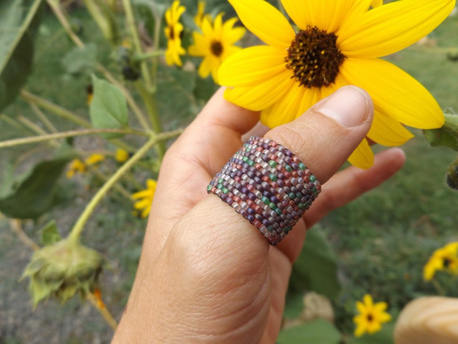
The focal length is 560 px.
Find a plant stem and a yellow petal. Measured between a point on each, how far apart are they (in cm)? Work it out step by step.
Plant stem: at (115, 179), depth ≈ 18.6 cm
Yellow petal: at (394, 92), depth ≈ 14.4 cm
Offset in the image plane ≈ 8.3 cm
Depth offset = 18.6 − 14.4 = 4.2 cm
Straight-line distance = √(offset in the image plane² + depth offset²) = √(8.3² + 4.2²) = 9.3 cm
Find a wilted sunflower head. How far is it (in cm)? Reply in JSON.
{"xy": [63, 270], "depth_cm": 18.5}
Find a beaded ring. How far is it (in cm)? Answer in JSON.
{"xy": [266, 187], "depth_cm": 14.1}
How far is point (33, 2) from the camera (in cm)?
24.7
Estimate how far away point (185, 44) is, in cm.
23.1
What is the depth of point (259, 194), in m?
0.141
